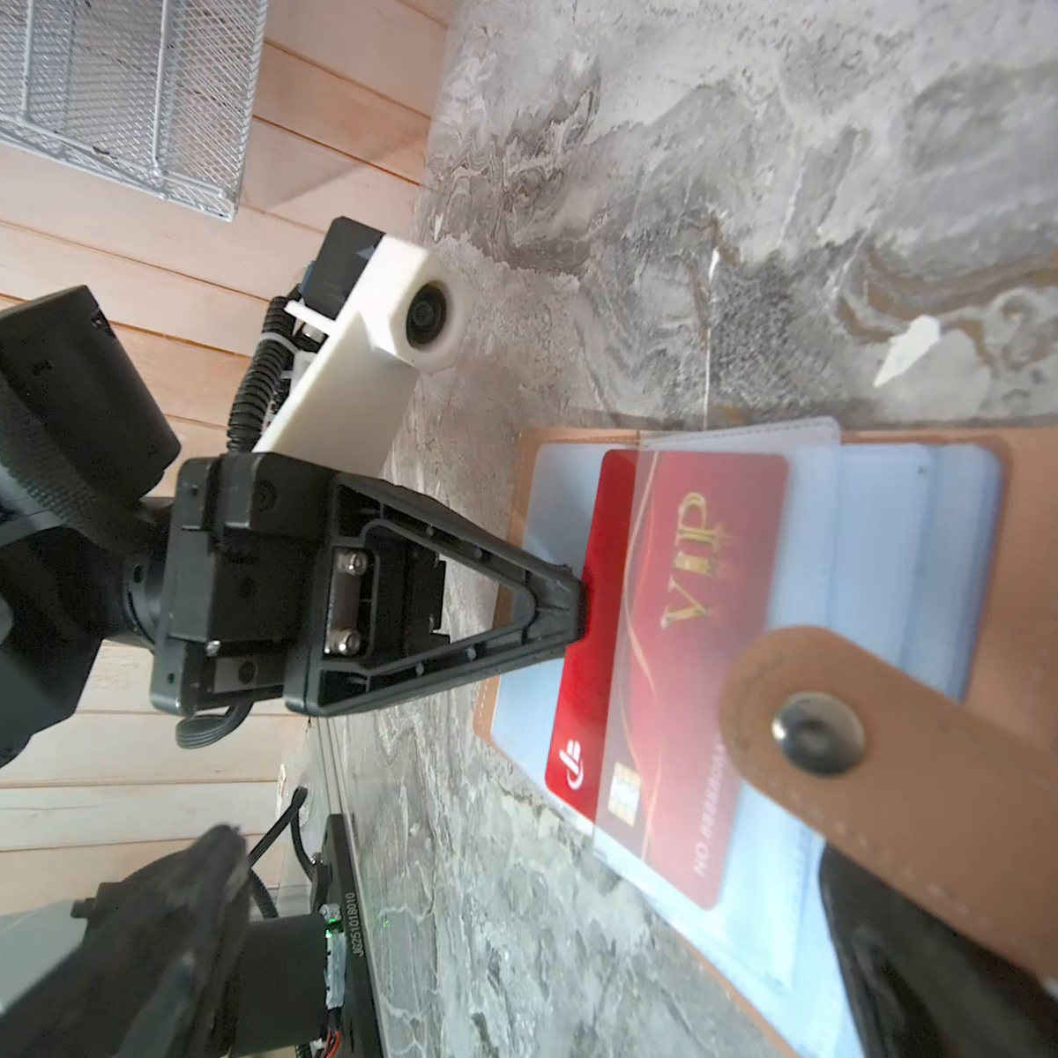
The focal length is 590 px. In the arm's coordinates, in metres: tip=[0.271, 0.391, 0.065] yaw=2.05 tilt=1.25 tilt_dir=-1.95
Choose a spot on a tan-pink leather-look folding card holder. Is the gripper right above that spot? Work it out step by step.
Tan-pink leather-look folding card holder: pixel (1052, 567)
Where the gripper would land: (727, 843)
Gap right in the picture ≈ 0.058 m
Gap up in the picture ≈ 0.038 m
Picture right, in the arm's axes = (cos(yaw), sin(yaw)) = (cos(2.05), sin(2.05)) = (-0.461, 0.887)
Picture up, in the arm's axes = (-sin(yaw), cos(yaw)) = (-0.887, -0.461)
Move = gap right × picture right + gap up × picture up = 0.058 × (-0.461, 0.887) + 0.038 × (-0.887, -0.461) = (-0.060, 0.034) m
Goal = tip + move = (0.271, 0.391) + (-0.060, 0.034) = (0.211, 0.425) m
Length of the move = √((-0.060)² + 0.034²) = 0.069 m
Lined up (within 0.02 m)? 0.069 ≥ 0.02, so no
